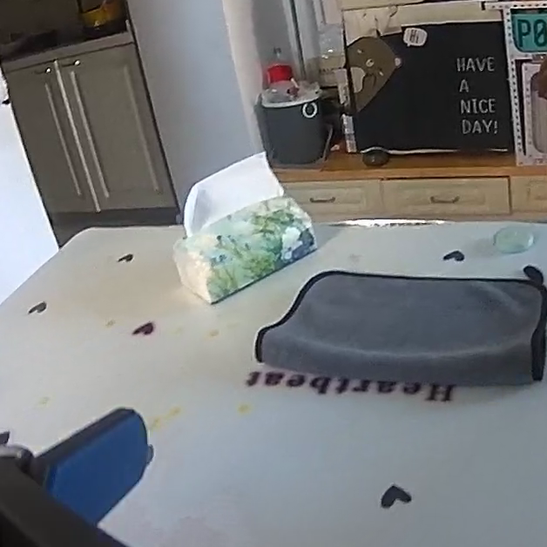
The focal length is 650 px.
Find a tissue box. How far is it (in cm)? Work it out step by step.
Location: (263, 237)
Endpoints: (181, 279), (306, 214)
Apparent span = sqrt((306 - 181)^2 + (279 - 214)^2) = 141 px
Actual span ≈ 18.8 cm
Distance = focal length * actual span / apparent span = 650 * 18.8 / 141 = 86.7 cm
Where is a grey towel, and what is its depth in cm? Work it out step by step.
Location: (384, 327)
Endpoints: (260, 331), (545, 326)
Apparent span = sqrt((545 - 260)^2 + (331 - 326)^2) = 285 px
Actual span ≈ 29.7 cm
Distance = focal length * actual span / apparent span = 650 * 29.7 / 285 = 67.7 cm
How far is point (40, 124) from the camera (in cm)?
277.2
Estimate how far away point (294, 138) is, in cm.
255.5
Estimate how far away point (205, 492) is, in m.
0.54
